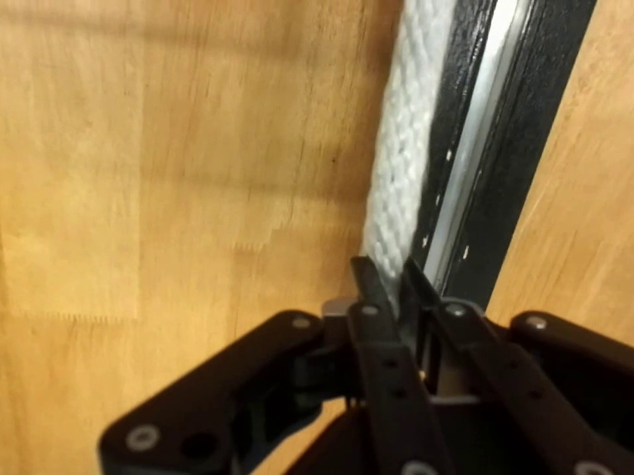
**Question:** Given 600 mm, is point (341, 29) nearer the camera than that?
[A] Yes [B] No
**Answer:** [A] Yes

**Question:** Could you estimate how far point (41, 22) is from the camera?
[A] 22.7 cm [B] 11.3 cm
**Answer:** [A] 22.7 cm

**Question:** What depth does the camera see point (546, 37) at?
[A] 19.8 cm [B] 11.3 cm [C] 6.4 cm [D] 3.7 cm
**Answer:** [A] 19.8 cm

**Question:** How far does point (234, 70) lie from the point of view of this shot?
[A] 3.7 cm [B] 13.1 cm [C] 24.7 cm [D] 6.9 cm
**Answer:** [C] 24.7 cm

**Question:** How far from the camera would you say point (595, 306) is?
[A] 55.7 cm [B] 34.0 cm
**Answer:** [B] 34.0 cm

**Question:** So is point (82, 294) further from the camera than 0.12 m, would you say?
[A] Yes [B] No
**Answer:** [A] Yes

